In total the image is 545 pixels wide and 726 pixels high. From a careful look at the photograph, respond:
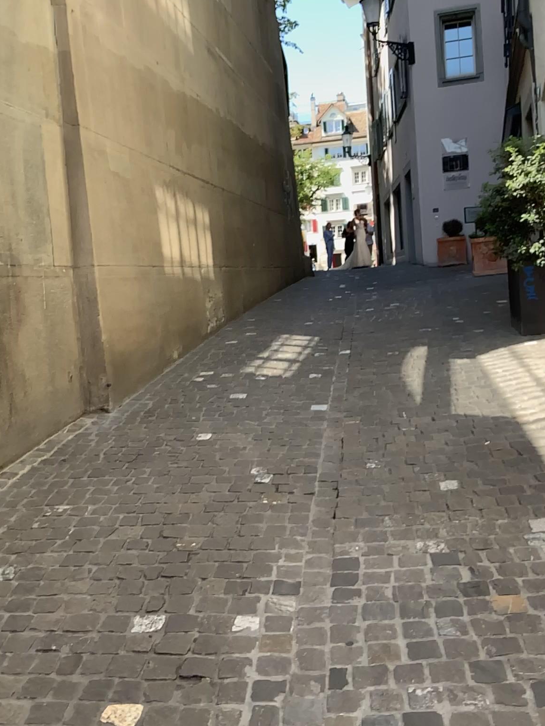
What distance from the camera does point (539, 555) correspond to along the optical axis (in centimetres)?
270

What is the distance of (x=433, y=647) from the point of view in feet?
7.51

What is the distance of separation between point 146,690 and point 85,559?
877mm

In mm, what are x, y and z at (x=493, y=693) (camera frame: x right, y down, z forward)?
(589, 882, 2077)

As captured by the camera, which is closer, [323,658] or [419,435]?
[323,658]

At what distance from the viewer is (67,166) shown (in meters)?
4.83

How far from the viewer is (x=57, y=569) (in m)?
2.93

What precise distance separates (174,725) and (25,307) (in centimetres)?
281

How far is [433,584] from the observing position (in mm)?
2618

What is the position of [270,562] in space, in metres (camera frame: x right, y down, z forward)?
(-0.01, 0.75, 2.89)

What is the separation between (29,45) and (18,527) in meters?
2.84

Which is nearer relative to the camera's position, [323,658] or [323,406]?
[323,658]

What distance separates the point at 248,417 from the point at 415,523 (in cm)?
179

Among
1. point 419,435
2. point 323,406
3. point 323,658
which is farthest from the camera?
point 323,406

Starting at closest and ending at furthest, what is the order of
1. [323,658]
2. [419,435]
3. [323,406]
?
1. [323,658]
2. [419,435]
3. [323,406]

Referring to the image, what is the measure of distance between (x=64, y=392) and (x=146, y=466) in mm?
1099

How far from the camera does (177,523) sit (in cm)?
327

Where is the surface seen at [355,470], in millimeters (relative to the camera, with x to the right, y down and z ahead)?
(401, 521, 3721)

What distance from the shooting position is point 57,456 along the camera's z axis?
4188 millimetres

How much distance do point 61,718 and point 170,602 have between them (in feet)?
1.94

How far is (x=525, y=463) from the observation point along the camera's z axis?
351 centimetres

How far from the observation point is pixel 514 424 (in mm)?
4038
